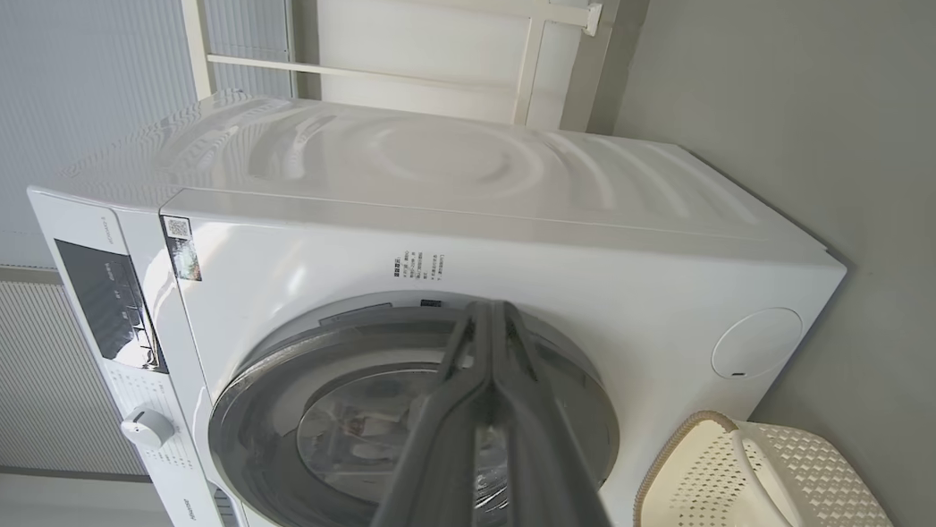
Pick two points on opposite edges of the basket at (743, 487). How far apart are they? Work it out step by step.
True size ≈ 24.3 cm
Opposite edges: (640, 487), (866, 487)
Apparent size = 866 − 640 = 226 px
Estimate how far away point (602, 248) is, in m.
0.39
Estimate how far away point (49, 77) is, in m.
1.05
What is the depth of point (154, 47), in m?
1.03
